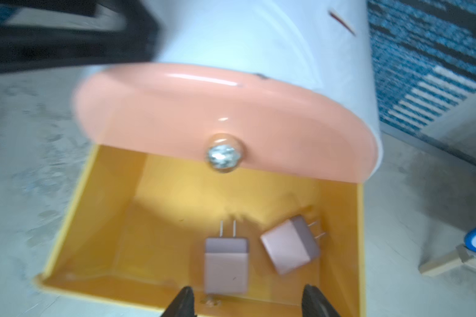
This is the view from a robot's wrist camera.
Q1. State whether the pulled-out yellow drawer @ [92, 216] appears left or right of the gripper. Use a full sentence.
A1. Aligning the TCP with the pulled-out yellow drawer @ [92, 216] requires a shift to the left.

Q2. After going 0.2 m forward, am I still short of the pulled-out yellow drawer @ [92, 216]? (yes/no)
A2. No.

